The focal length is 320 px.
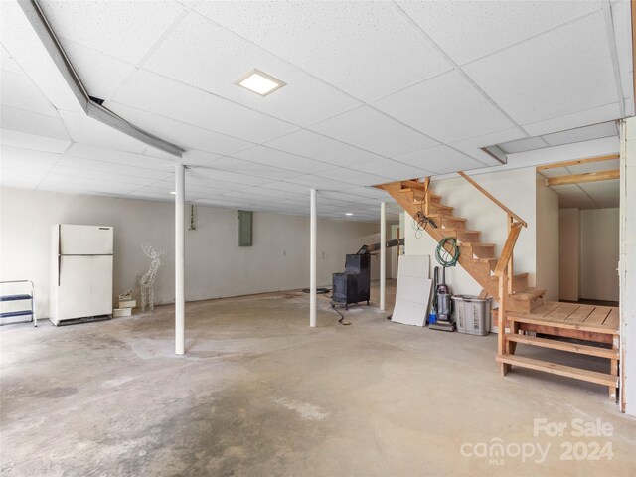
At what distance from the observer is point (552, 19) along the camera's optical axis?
4.88 ft

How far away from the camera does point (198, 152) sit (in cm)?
353

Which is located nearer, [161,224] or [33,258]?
[33,258]

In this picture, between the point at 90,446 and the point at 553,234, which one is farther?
the point at 553,234

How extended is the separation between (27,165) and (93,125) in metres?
2.29

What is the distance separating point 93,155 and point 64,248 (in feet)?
9.64

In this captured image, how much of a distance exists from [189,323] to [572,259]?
8854 mm

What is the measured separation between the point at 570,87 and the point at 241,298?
7668mm

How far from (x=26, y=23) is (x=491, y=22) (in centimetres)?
205

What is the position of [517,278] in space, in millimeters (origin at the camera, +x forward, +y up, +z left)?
(4348, -547, -2707)

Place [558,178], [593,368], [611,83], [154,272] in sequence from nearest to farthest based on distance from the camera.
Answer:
[611,83]
[593,368]
[558,178]
[154,272]

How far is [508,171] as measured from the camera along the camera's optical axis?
4.92 meters

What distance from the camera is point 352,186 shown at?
5.45 meters

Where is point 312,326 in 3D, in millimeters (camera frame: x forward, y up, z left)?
(5426, -1491, 93)

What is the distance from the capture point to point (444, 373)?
3418 millimetres

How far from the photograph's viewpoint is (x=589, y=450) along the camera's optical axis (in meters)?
2.14

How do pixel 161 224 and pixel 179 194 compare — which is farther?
pixel 161 224

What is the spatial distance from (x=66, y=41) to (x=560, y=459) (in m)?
3.71

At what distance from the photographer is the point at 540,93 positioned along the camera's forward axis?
86.9 inches

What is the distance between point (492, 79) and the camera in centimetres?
202

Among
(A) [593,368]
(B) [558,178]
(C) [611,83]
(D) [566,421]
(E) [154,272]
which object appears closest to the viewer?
(C) [611,83]

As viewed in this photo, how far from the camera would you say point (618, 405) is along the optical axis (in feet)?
8.83

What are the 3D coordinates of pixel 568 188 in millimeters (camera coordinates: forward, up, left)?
(5598, 878, -4389)
